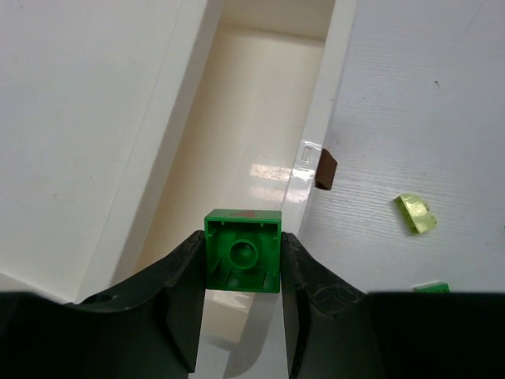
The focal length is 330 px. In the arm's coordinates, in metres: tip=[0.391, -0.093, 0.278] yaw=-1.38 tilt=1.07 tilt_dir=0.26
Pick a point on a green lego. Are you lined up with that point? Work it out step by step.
Green lego: pixel (242, 259)
Spot straight below the gripper: (244, 239)
Error right in the picture ≈ 0.001 m
Error up in the picture ≈ -0.009 m
Picture right, in the arm's axes = (cos(yaw), sin(yaw)) = (cos(-1.38), sin(-1.38)) = (0.190, -0.982)
Picture up, in the arm's axes = (-sin(yaw), cos(yaw)) = (0.982, 0.190)
Move = error right × picture right + error up × picture up = 0.001 × (0.190, -0.982) + (-0.009) × (0.982, 0.190) = (-0.009, -0.003) m
New position = tip + move = (0.391, -0.093) + (-0.009, -0.003) = (0.382, -0.096) m
Length of the move = √((-0.009)² + (-0.003)²) = 0.009 m
Lined up (within 0.02 m)? 0.009 < 0.02, so yes
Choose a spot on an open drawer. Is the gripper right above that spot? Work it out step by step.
Open drawer: pixel (257, 108)
Spot straight below the gripper: (244, 239)
Error right in the picture ≈ -0.008 m (as if seen from straight overhead; perspective puts the point's pixel right of the landing spot)
Error up in the picture ≈ 0.113 m
Picture right, in the arm's axes = (cos(yaw), sin(yaw)) = (cos(-1.38), sin(-1.38)) = (0.190, -0.982)
Picture up, in the arm's axes = (-sin(yaw), cos(yaw)) = (0.982, 0.190)
Move = error right × picture right + error up × picture up = -0.008 × (0.190, -0.982) + 0.113 × (0.982, 0.190) = (0.109, 0.029) m
New position = tip + move = (0.391, -0.093) + (0.109, 0.029) = (0.500, -0.064) m
Length of the move = √(0.109² + 0.029²) = 0.113 m
Lined up (within 0.02 m)? 0.113 ≥ 0.02, so no
